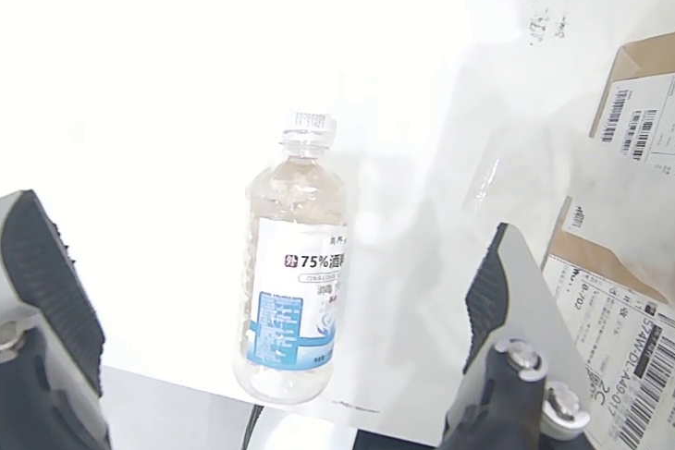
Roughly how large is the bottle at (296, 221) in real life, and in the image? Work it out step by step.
True size ≈ 18.1 cm
Edges: (283, 404), (304, 113)
Size in the image = sqrt((304 - 283)^2 + (404 - 113)^2) = 292 px
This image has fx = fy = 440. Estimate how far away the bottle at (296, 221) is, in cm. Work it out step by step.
Depth = focal length * true size / size in the image = 440 * 18.1 / 292 = 27.3 cm
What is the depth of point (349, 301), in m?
0.324
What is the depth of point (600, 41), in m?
0.278
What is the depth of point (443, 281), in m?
0.317
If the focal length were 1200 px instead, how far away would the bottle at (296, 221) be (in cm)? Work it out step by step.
Depth = focal length * true size / size in the image = 1200 * 18.1 / 292 = 74.4 cm
